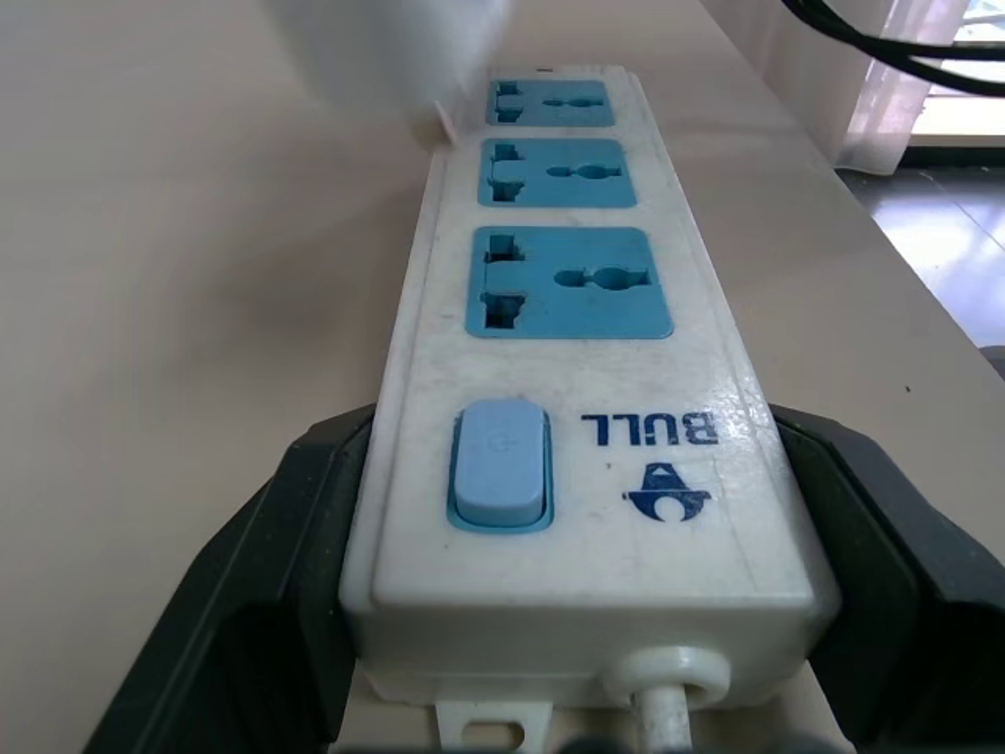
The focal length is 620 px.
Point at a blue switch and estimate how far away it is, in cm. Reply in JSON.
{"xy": [500, 486], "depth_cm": 7.3}
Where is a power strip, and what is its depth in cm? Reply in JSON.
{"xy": [584, 533], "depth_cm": 7.2}
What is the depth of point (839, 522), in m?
0.07
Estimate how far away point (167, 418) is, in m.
0.12
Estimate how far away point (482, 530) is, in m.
0.07
